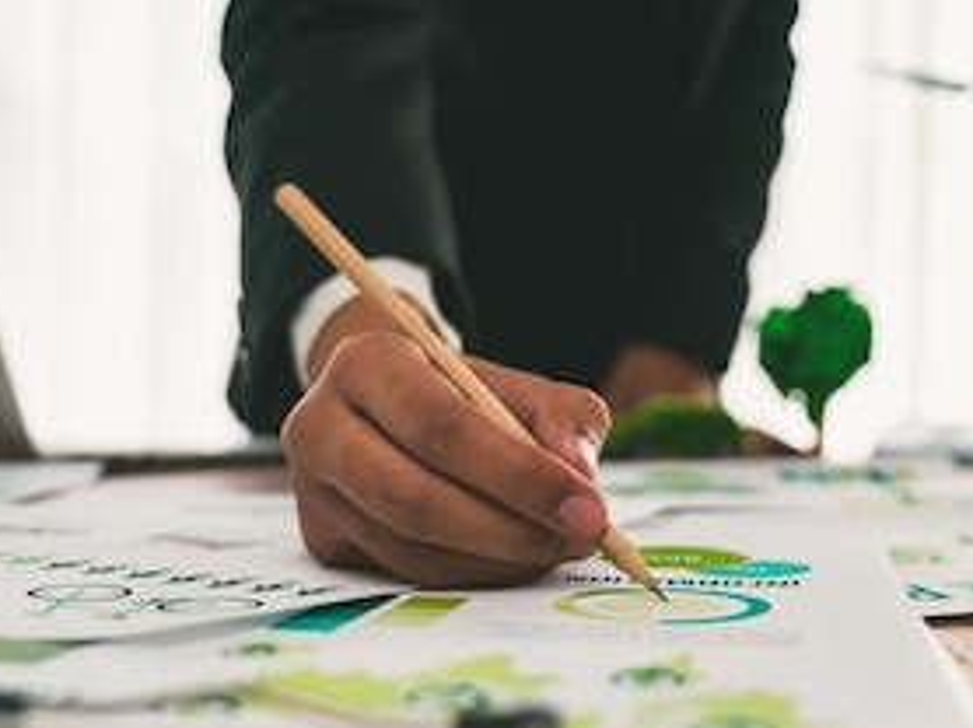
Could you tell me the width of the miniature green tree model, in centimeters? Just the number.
6.9
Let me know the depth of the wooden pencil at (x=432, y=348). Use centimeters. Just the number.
62.2
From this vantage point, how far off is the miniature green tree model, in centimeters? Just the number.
127.7
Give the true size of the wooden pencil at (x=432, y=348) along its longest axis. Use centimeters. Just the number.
17.4
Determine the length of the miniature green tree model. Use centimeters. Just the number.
10.3
